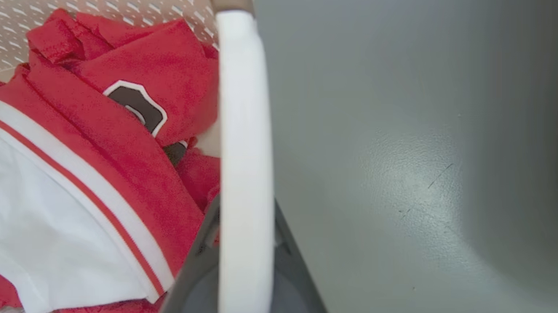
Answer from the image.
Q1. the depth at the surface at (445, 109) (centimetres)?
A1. 34.8cm

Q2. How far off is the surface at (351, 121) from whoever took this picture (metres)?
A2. 0.361m

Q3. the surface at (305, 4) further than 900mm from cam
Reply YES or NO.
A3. NO

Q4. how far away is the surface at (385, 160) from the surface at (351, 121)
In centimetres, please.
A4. 5.0cm

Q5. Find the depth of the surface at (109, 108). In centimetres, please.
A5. 18.4cm

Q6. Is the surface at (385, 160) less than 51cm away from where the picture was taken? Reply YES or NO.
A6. YES

